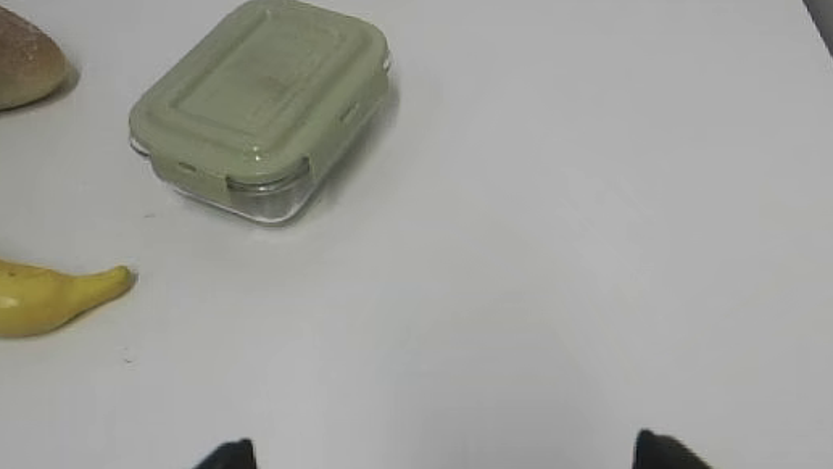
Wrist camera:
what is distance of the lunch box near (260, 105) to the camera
about 42.0 cm

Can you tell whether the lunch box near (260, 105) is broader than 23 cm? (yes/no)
no

